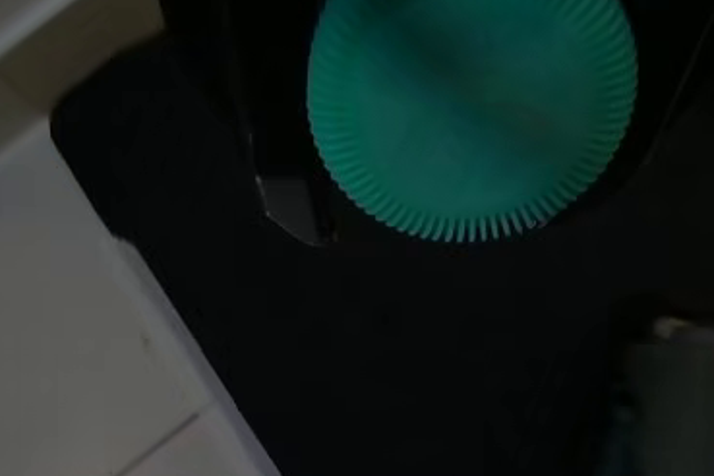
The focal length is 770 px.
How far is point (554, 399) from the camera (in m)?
0.483
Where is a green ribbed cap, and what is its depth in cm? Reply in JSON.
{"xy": [473, 59], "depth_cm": 6.8}
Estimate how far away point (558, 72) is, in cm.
6.9
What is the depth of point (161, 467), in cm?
53.7
